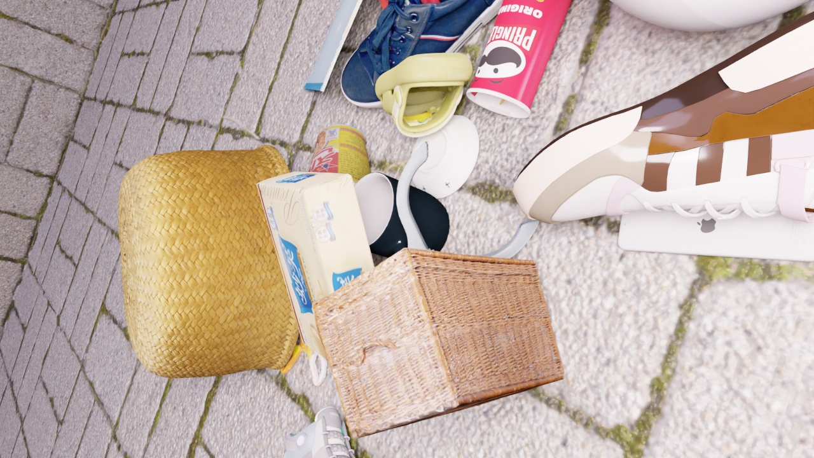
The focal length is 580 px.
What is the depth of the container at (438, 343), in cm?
49.1
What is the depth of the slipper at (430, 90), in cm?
65.3
